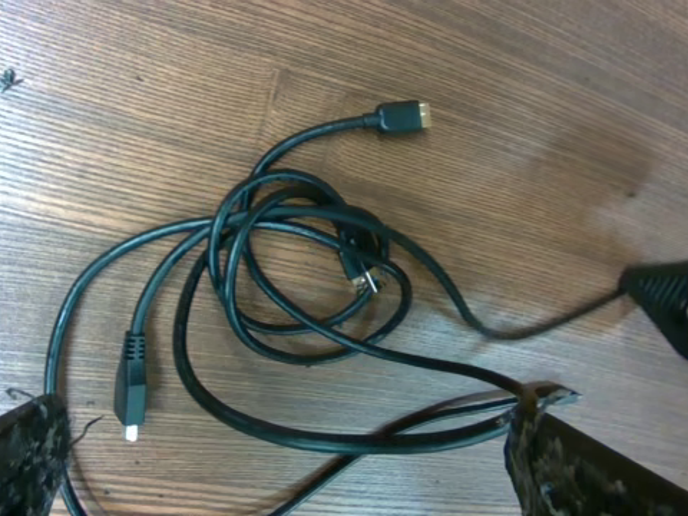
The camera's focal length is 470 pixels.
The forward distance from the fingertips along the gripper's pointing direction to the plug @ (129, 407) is 9.8 centimetres.
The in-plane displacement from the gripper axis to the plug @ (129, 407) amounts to 7.9 centimetres left and 9.0 centimetres down.
